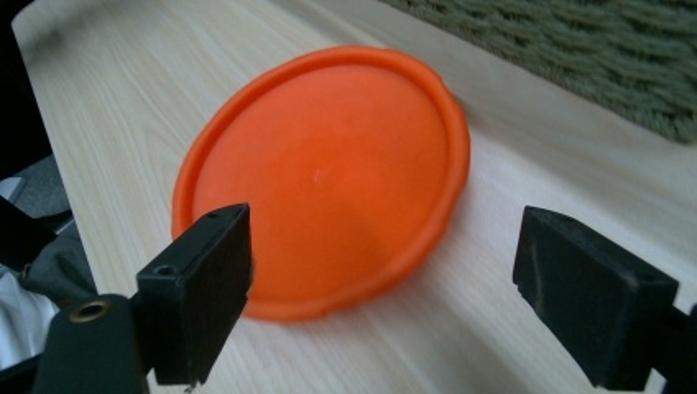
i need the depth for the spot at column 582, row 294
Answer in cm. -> Roughly 7.3 cm
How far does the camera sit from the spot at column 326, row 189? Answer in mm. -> Roughly 180 mm
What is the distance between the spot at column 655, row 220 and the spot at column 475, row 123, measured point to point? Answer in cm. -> Roughly 8.2 cm
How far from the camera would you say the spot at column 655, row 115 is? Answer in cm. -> Roughly 14.5 cm
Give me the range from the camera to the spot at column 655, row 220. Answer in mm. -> Roughly 135 mm
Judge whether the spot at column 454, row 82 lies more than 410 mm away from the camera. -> No
